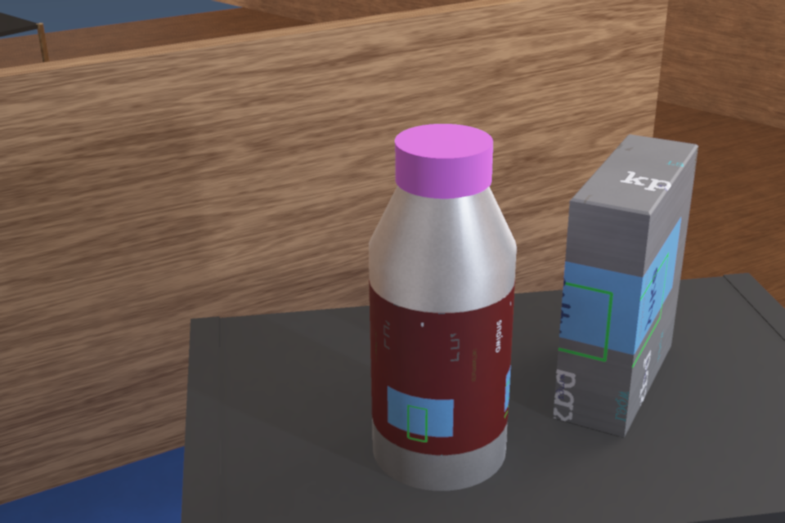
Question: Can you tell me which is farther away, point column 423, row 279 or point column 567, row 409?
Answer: point column 567, row 409

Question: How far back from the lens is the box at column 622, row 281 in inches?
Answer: 13.5 inches

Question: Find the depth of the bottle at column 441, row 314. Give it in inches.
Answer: 12.4 inches

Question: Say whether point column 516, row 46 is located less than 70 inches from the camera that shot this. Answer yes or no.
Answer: yes

